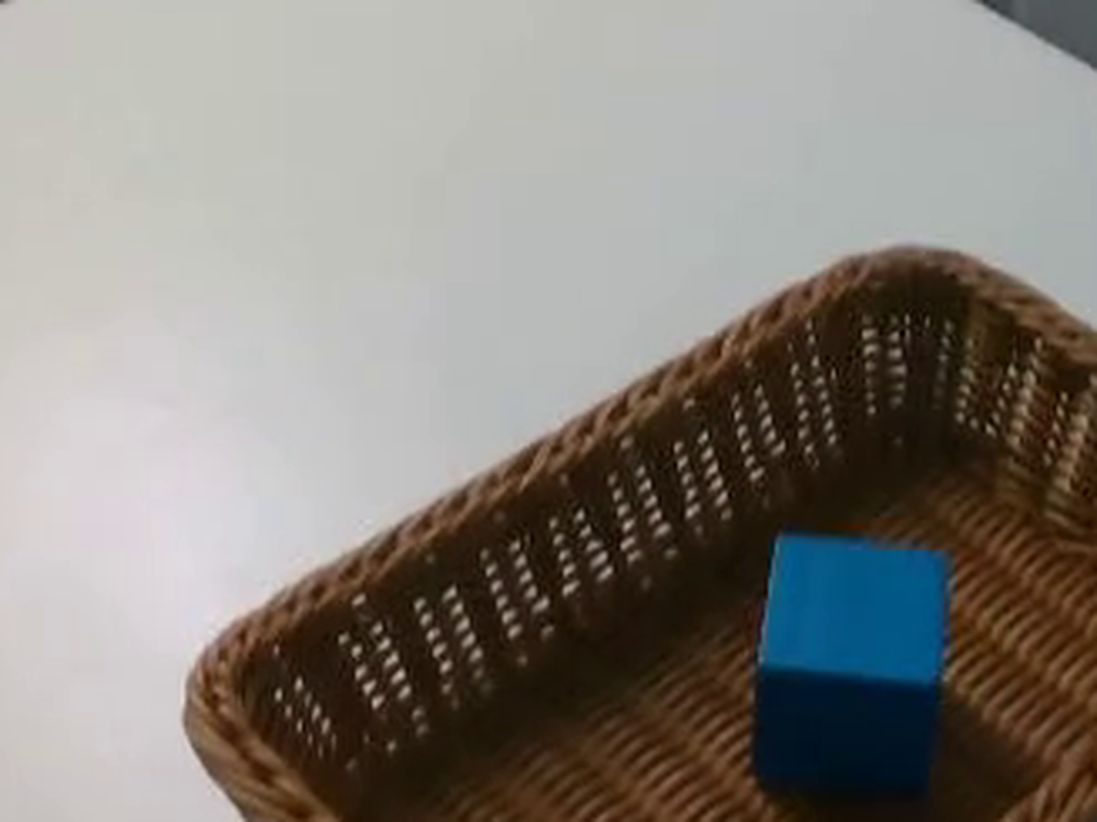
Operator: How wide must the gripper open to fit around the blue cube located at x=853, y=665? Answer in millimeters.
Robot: 50 mm
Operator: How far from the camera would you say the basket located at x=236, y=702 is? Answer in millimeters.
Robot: 520 mm
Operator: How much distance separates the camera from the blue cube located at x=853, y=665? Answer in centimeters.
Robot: 54.0 cm
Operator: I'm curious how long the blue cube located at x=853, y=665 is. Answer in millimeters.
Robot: 72 mm
